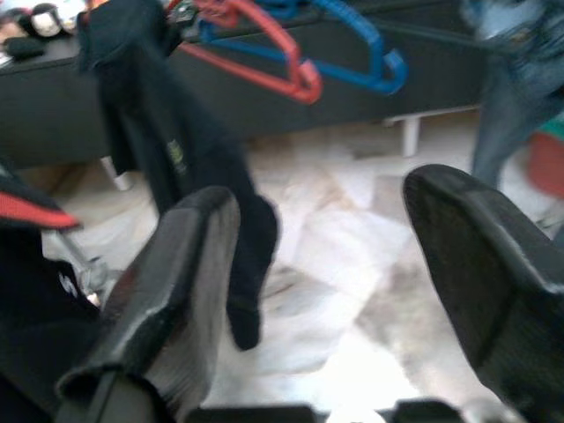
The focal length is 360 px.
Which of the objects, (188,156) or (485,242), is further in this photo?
(188,156)

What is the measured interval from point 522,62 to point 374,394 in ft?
2.173

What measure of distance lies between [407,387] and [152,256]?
0.830 m

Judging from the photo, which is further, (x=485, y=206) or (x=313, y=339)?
(x=313, y=339)

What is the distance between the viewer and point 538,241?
0.062 metres

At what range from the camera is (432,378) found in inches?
29.75

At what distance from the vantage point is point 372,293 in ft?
3.074

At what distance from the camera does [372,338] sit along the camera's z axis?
2.767 ft

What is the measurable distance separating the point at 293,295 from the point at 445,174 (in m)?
0.926

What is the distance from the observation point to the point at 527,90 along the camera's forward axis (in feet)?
1.606

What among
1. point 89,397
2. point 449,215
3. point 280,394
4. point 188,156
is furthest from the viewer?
point 280,394

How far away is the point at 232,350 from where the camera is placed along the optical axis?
88.7cm

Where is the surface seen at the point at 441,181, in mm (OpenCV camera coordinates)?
(36, -6, 82)

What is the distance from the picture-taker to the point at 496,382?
0.223 ft

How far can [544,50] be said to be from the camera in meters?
0.443

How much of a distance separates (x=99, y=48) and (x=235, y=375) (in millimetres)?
733

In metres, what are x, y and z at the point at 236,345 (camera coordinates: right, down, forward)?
(-0.108, 0.314, 0.813)

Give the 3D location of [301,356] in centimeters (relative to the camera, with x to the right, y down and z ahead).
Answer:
(4.2, 35.0, 84.4)

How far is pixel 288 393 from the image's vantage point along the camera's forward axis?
2.583 feet

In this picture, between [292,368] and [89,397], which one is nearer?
[89,397]

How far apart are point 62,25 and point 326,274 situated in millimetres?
1193

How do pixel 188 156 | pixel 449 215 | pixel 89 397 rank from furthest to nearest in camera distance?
1. pixel 188 156
2. pixel 449 215
3. pixel 89 397
